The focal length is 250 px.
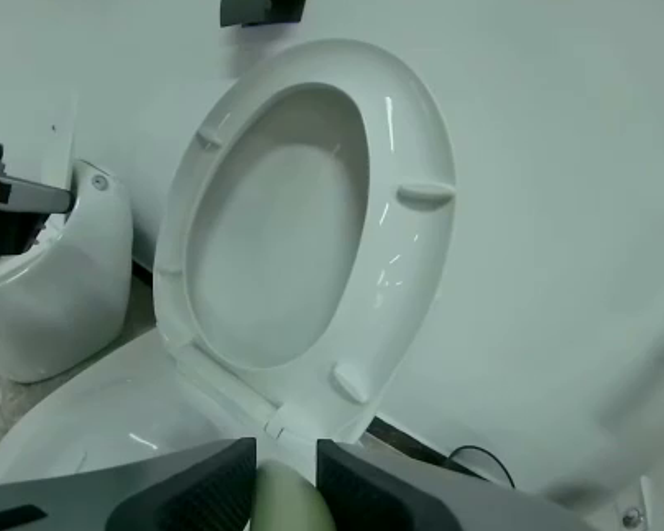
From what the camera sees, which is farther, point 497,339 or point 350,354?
point 497,339

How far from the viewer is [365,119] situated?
0.716 ft

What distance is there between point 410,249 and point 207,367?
0.294 meters

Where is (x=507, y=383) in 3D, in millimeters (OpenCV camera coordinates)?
(432, 258, 506)

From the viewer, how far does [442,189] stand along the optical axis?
7.94 inches

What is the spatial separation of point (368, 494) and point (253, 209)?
1.017 feet

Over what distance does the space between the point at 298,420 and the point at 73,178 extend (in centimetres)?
79.4

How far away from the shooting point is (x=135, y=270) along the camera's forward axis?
3.271ft

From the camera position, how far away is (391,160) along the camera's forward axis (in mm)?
214

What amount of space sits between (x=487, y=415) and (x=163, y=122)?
51.56 inches

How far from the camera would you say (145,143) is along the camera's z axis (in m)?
0.749

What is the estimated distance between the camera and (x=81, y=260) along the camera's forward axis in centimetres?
46.5

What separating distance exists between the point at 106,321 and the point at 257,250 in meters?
0.704

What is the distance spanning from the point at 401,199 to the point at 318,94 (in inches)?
5.44

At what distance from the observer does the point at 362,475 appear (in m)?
0.063

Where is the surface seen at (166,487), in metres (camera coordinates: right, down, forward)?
(-0.045, 0.061, 0.042)

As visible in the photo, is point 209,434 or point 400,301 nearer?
point 400,301

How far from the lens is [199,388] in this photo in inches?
11.59

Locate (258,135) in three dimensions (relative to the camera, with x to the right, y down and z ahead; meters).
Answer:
(-0.081, -0.157, 0.279)

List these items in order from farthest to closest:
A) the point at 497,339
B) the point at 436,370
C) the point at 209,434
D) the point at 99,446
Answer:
the point at 436,370 → the point at 497,339 → the point at 209,434 → the point at 99,446

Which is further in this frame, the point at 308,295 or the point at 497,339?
the point at 497,339

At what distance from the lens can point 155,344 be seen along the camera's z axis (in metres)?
0.329

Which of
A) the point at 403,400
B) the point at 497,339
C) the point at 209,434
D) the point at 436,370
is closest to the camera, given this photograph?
the point at 209,434
